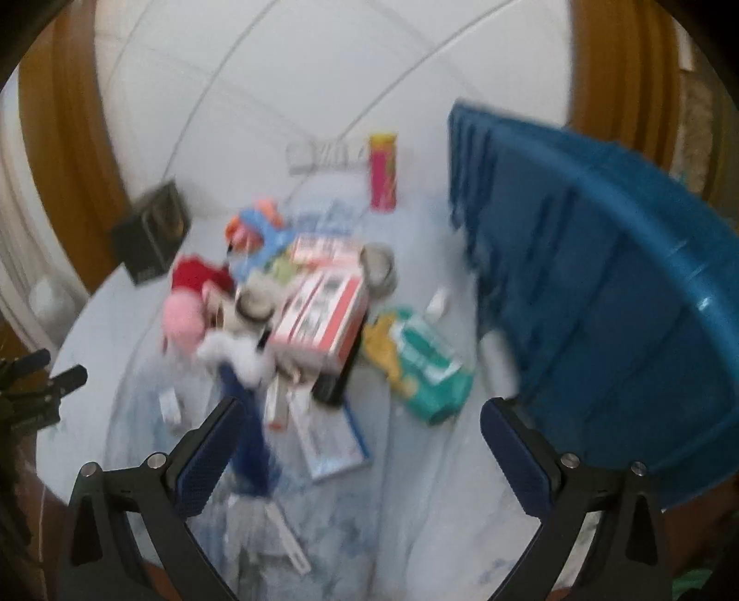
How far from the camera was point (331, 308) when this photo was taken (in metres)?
0.320

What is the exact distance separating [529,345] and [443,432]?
0.147 m

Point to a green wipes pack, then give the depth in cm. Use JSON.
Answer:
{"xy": [425, 361], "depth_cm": 32.0}

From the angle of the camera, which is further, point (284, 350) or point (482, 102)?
point (482, 102)

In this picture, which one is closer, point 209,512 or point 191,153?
point 209,512

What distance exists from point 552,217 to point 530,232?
0.039 metres

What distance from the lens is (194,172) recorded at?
0.692 meters

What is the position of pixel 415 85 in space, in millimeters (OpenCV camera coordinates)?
(136, -596, 554)

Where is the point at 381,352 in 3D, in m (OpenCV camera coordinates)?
(0.022, 0.044, 0.344)

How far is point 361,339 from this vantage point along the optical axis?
1.229ft

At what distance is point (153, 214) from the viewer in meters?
0.523

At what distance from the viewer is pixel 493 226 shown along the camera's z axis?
0.295 metres

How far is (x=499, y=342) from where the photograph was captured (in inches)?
13.49

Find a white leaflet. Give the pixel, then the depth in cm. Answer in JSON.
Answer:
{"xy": [333, 439], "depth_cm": 29.9}

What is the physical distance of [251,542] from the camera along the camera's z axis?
0.223m

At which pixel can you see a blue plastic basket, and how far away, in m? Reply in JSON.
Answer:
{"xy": [601, 287], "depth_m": 0.131}

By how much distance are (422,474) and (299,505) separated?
0.141m

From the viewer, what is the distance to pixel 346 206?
735 millimetres

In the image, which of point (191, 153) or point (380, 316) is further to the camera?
point (191, 153)

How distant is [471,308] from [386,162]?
41.0cm

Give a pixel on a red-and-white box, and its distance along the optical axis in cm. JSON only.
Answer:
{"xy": [324, 315], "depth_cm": 31.6}
